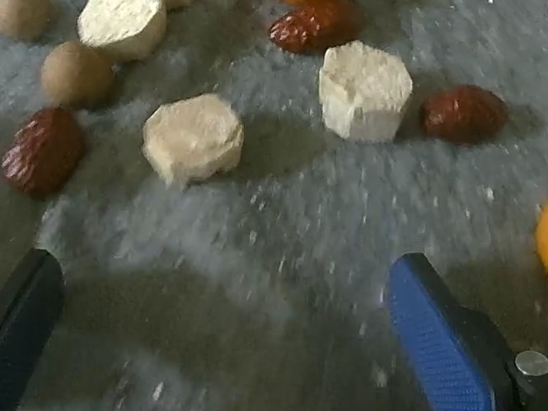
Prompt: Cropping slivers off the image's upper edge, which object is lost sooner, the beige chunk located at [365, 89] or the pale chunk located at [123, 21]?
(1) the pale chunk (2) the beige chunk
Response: 1

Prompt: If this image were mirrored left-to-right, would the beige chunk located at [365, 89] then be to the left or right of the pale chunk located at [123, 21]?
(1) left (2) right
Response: 1

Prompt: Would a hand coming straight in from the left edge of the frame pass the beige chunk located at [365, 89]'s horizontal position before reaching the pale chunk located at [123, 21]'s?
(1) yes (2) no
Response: 2

